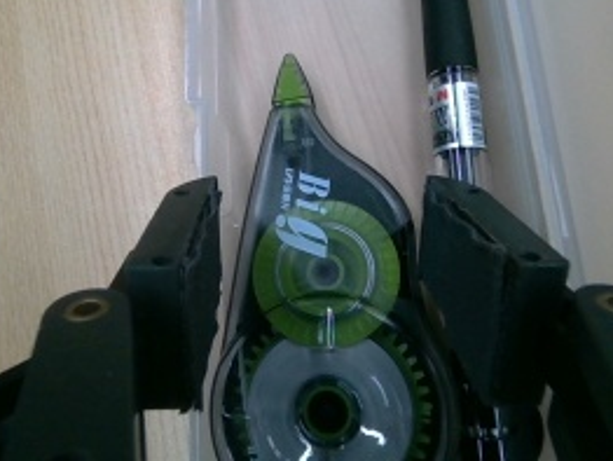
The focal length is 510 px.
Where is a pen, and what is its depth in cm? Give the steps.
Location: (448, 54)
Edges: (425, 45), (474, 39)
Size in pixels = sqrt((474 - 425)**2 + (45 - 39)**2) = 49 px
Real size ~ 1.1 cm
Depth = focal length * real size / size in pixels = 510 * 1.1 / 49 = 11.4 cm
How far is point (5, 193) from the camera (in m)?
0.14
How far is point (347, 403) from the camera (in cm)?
8.3
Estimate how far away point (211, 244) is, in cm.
8.6
